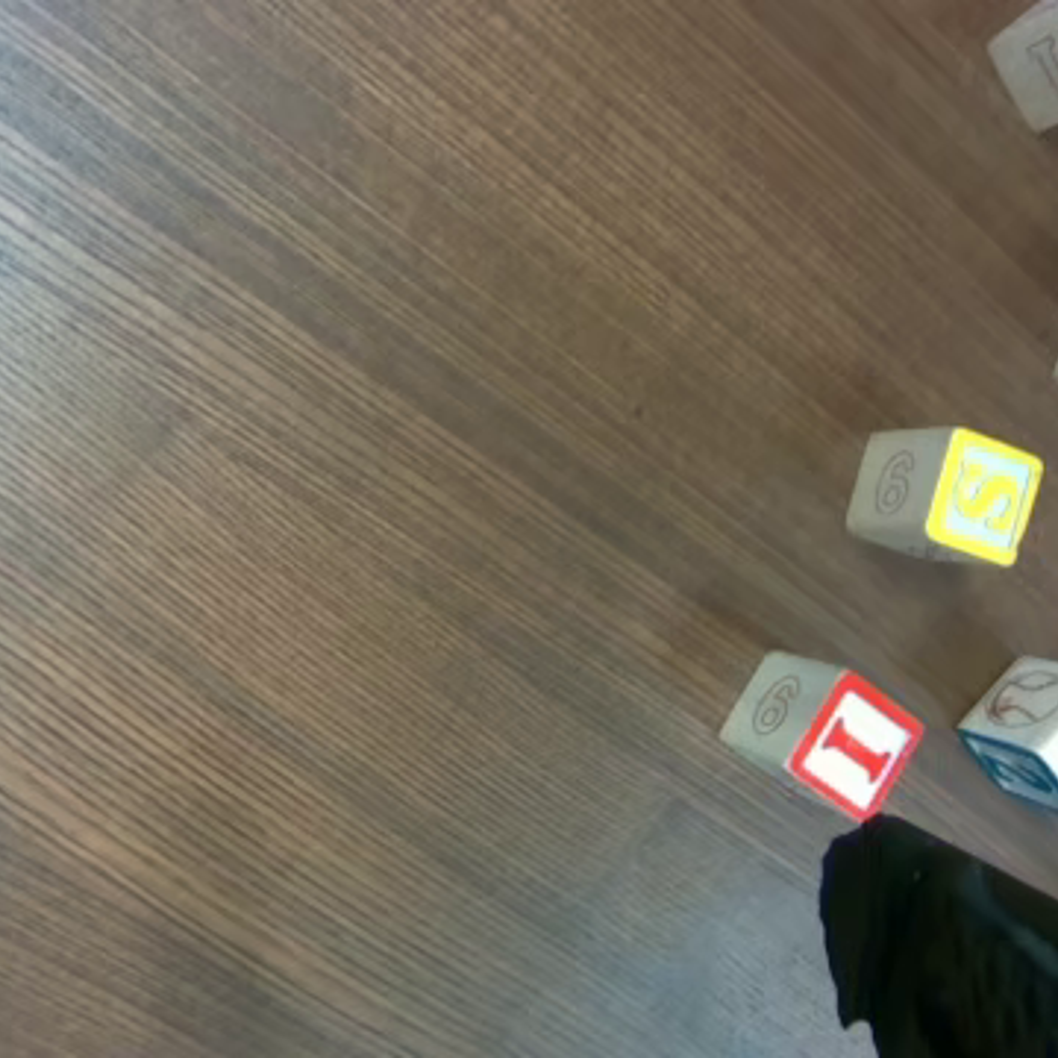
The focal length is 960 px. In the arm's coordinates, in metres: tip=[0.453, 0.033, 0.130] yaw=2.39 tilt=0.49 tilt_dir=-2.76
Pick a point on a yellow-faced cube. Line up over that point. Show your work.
Yellow-faced cube: at (947, 486)
Spot straight below the gripper: (259, 658)
Gap right in the picture ≈ 0.170 m
Gap up in the picture ≈ 0.044 m
Picture right, in the arm's axes = (cos(yaw), sin(yaw)) = (cos(2.39), sin(2.39)) = (-0.731, 0.683)
Picture up, in the arm's axes = (-sin(yaw), cos(yaw)) = (-0.683, -0.731)
Move = gap right × picture right + gap up × picture up = 0.170 × (-0.731, 0.683) + 0.044 × (-0.683, -0.731) = (-0.154, 0.084) m
Goal = tip + move = (0.453, 0.033) + (-0.154, 0.084) = (0.299, 0.117) m
Length of the move = √((-0.154)² + 0.084²) = 0.175 m
Lined up before moving (within 0.02 m)? 0.175 ≥ 0.02, so no
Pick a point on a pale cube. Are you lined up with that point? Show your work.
Pale cube: at (1056, 736)
Spot straight below the gripper: (259, 658)
Gap right in the picture ≈ 0.209 m
Gap up in the picture ≈ -0.022 m
Picture right, in the arm's axes = (cos(yaw), sin(yaw)) = (cos(2.39), sin(2.39)) = (-0.731, 0.683)
Picture up, in the arm's axes = (-sin(yaw), cos(yaw)) = (-0.683, -0.731)
Move = gap right × picture right + gap up × picture up = 0.209 × (-0.731, 0.683) + (-0.022) × (-0.683, -0.731) = (-0.138, 0.159) m
Goal = tip + move = (0.453, 0.033) + (-0.138, 0.159) = (0.315, 0.192) m
Length of the move = √((-0.138)² + 0.159²) = 0.211 m
Lined up (within 0.02 m)? 0.211 ≥ 0.02, so no
